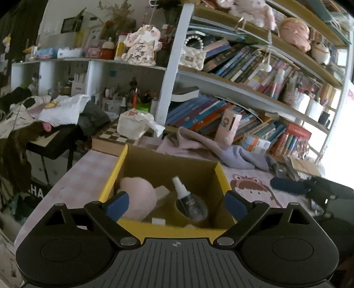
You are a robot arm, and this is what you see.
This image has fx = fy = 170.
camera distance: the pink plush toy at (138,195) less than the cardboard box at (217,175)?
Yes.
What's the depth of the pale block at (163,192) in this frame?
38.6 centimeters.
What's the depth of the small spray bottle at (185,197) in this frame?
35.8 centimeters.
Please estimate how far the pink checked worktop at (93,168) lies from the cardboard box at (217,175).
35.9 centimeters.
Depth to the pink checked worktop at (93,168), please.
45.1 centimeters.
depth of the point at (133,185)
31.0 centimeters.
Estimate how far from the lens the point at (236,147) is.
68.4 centimeters.
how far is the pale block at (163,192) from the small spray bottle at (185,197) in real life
5.9 centimeters.
